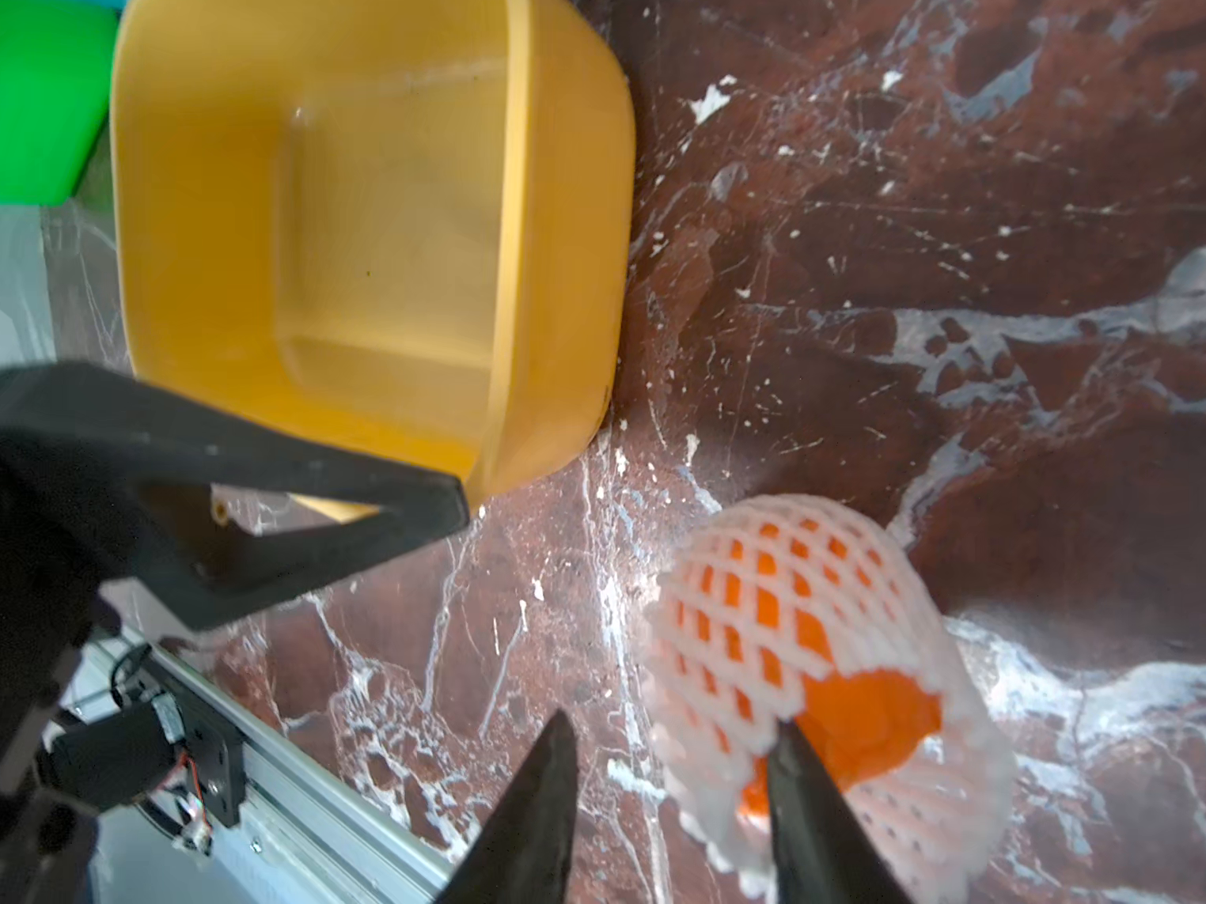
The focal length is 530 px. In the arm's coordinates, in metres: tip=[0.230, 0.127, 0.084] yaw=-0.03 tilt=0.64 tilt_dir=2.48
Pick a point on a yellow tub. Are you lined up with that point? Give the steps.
Yellow tub: at (374, 124)
Where the gripper would land if lowered vertically: (669, 736)
Gap right in the image ~ -0.194 m
Gap up in the image ~ 0.160 m
Image right, in the arm's axes = (cos(yaw), sin(yaw)) = (cos(-0.03), sin(-0.03)) = (1.000, -0.030)
Image up, in the arm's axes = (-sin(yaw), cos(yaw)) = (0.030, 1.000)
Move = gap right * image right + gap up * image up = -0.194 * (1.000, -0.030) + 0.160 * (0.030, 1.000) = (-0.189, 0.166) m
Goal = tip + move = (0.230, 0.127) + (-0.189, 0.166) = (0.041, 0.293) m
Distance to move = sqrt((-0.189)**2 + 0.166**2) = 0.252 m
Lined up (within 0.02 m)? 0.252 >= 0.02, so no
